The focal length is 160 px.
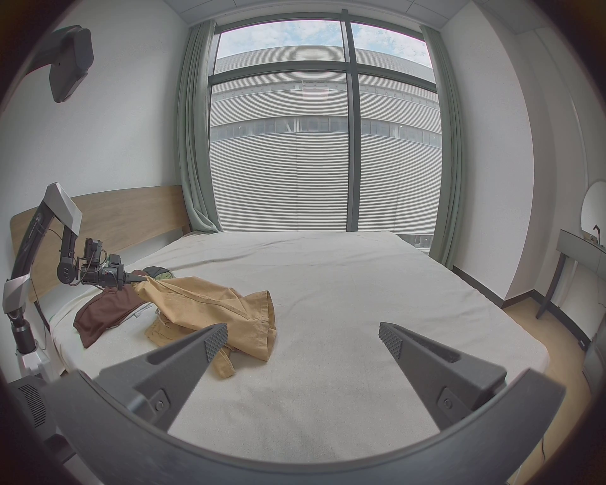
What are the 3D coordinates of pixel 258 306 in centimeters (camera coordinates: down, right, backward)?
(18.2, -12.6, -44.2)

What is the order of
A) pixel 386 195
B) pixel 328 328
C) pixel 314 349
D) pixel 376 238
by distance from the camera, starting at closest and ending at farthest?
1. pixel 314 349
2. pixel 328 328
3. pixel 376 238
4. pixel 386 195

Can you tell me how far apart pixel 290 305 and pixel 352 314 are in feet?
0.657

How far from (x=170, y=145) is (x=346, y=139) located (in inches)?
66.04

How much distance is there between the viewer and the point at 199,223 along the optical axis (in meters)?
1.357

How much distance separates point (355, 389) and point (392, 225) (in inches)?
59.47

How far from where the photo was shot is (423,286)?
0.575 meters

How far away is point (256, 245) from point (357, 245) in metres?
0.690

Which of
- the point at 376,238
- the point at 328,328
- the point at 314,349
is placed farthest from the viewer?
the point at 376,238

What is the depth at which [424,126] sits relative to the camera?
1166 millimetres

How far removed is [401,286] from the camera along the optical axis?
0.591 meters

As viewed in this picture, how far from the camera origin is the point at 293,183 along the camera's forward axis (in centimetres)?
145.2

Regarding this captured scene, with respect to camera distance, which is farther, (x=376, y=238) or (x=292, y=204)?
(x=292, y=204)

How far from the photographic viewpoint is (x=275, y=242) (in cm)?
117.1

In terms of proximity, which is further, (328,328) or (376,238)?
(376,238)

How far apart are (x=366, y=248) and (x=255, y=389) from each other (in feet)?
3.186

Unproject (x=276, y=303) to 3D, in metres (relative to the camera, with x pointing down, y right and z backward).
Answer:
(0.204, -0.087, -0.529)

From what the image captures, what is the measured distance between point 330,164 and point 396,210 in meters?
0.760

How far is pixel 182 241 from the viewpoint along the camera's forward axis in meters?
1.164

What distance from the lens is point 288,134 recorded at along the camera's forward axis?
132.9 centimetres

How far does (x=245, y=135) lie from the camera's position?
4.300 feet

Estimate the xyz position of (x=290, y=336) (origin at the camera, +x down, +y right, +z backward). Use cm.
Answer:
(24.7, -3.2, -39.8)
